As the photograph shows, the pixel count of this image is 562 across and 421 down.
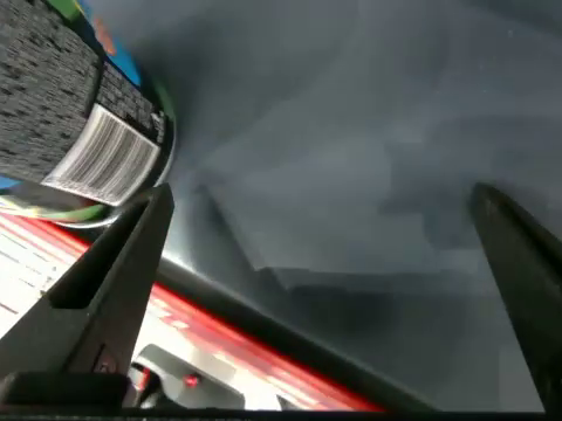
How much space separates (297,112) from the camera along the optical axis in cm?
14.6

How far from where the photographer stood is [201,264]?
13.9 centimetres

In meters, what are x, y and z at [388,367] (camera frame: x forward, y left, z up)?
(0.125, -0.035, -0.051)

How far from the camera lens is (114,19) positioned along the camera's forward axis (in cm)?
16.5

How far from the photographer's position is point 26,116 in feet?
0.293

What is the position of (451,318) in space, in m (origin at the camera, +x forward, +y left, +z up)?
(0.125, -0.056, -0.036)

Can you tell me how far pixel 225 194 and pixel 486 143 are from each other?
0.095m

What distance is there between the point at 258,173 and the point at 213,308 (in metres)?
0.051

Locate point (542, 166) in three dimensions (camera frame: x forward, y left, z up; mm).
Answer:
(131, -91, 15)

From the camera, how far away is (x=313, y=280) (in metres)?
0.133

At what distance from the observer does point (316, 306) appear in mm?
131

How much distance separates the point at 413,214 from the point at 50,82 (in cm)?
11.3

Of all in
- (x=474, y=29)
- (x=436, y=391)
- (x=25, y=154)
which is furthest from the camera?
(x=474, y=29)

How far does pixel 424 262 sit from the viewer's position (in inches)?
5.10

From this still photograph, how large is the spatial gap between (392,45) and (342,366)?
0.119 meters

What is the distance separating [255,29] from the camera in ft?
0.510

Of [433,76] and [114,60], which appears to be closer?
[114,60]

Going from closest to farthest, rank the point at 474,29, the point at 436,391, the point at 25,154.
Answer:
the point at 25,154, the point at 436,391, the point at 474,29

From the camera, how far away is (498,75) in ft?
0.460

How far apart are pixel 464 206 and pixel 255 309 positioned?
8.0cm

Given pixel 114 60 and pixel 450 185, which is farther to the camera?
pixel 450 185
